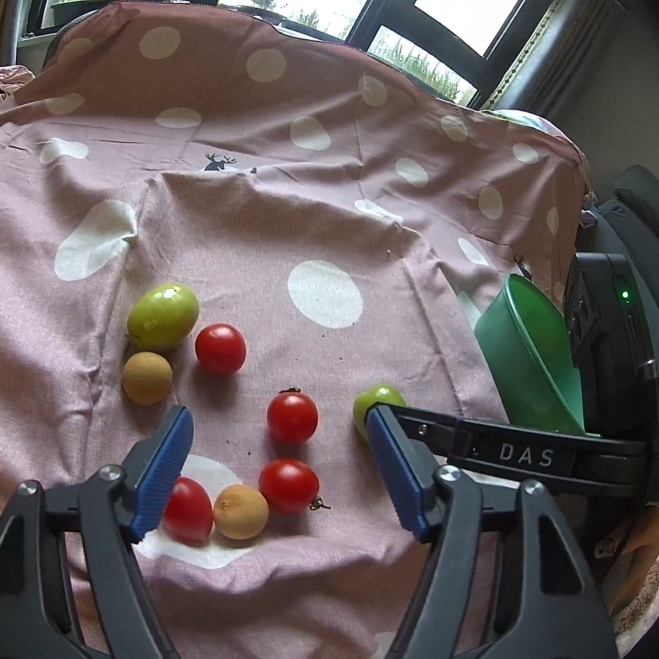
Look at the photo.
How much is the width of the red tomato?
About 0.028 m.
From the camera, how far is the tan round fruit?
Roughly 0.119 m.
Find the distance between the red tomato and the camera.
0.156 m, roughly.
